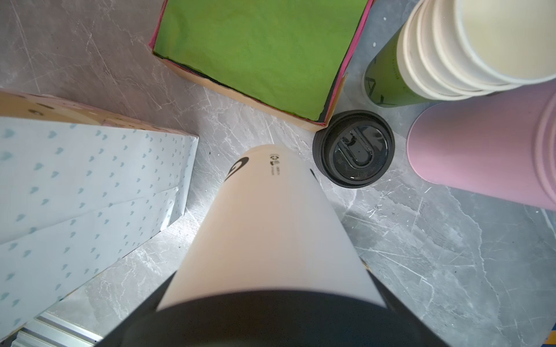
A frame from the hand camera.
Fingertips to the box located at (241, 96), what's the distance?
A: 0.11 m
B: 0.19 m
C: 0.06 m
B
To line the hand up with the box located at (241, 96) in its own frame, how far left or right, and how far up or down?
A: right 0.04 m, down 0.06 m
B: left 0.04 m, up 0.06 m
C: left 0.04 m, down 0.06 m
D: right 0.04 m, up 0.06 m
B
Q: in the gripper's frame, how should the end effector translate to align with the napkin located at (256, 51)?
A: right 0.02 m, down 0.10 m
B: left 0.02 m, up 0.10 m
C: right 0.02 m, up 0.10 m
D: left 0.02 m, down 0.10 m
B
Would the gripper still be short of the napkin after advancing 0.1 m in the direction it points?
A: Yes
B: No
A
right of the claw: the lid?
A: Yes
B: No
A
